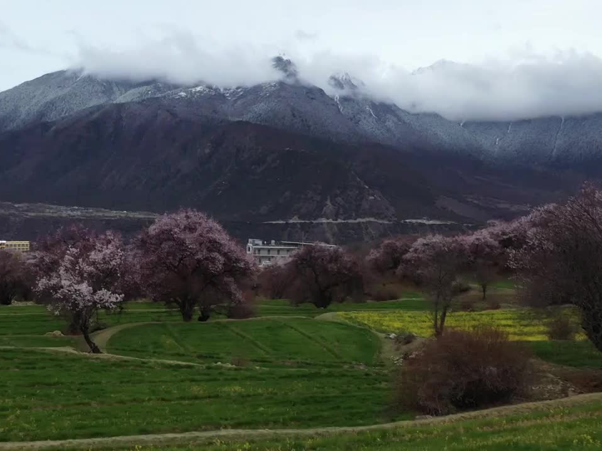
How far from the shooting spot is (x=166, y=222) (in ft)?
189

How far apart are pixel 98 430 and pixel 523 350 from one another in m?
17.8

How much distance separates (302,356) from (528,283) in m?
15.0

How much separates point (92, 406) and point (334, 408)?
9.49 m

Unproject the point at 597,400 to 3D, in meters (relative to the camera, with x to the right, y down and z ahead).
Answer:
(10.86, 6.44, 24.75)

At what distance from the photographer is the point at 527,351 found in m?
28.8

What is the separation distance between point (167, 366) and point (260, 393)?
898 cm

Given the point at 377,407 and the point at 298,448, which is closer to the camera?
the point at 298,448

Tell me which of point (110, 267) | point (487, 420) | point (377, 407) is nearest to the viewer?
point (487, 420)

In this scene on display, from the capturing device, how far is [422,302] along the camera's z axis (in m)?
77.2

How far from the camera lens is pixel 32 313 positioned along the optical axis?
63315 millimetres

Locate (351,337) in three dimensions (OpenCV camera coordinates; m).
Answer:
(3.72, 8.31, 48.88)

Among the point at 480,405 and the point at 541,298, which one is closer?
the point at 480,405

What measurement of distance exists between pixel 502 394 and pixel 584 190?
514 inches

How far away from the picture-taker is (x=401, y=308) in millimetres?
71285

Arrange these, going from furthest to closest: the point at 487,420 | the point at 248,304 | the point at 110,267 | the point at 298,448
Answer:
the point at 248,304 > the point at 110,267 > the point at 487,420 > the point at 298,448

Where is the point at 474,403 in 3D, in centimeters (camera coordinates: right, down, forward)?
(712, 735, 2743)

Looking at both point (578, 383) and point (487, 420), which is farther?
point (578, 383)

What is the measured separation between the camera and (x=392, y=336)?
4966 cm

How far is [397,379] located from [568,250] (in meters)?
11.2

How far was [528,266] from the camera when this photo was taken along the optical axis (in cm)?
3564

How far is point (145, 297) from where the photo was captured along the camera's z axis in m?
66.5

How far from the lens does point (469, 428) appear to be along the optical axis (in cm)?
1960
